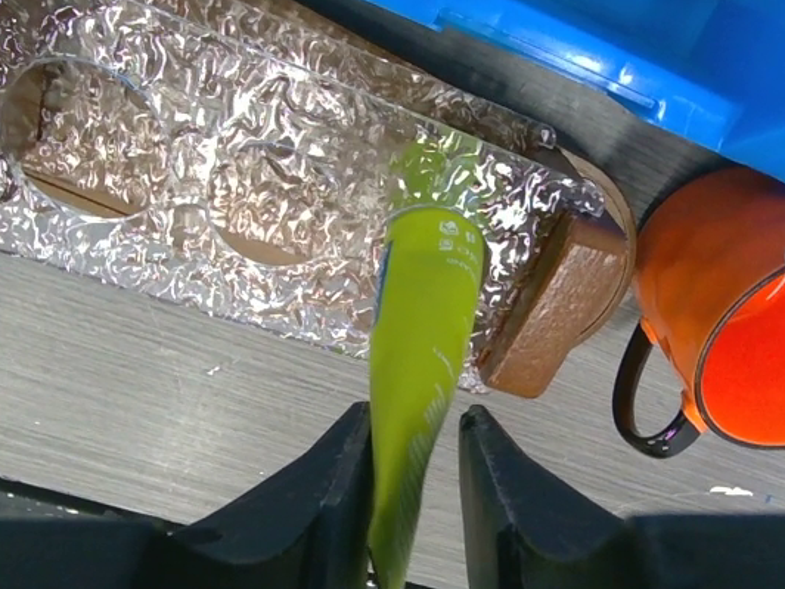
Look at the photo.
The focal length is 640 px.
the toothpaste near (422, 328) sideways correction: 0.2 cm to the right
claw tip to the mug near (725, 267) distance: 13.3 cm
